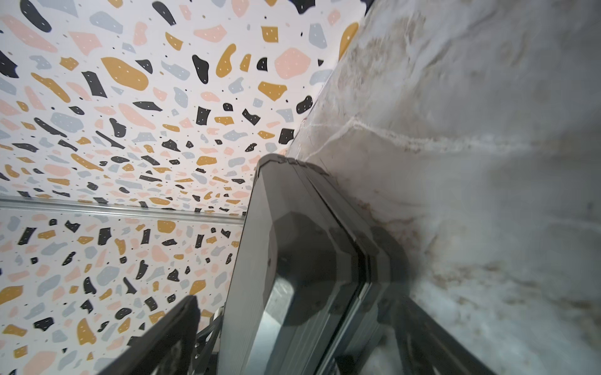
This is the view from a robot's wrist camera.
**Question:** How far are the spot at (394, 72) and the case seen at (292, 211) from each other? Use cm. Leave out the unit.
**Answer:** 17.2

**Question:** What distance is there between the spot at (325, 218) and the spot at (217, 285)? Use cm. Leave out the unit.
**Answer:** 80.9

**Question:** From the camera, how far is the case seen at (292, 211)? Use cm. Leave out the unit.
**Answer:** 16.1

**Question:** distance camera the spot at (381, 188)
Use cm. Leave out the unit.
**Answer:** 21.2

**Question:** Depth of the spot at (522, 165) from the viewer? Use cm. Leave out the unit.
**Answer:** 11.6

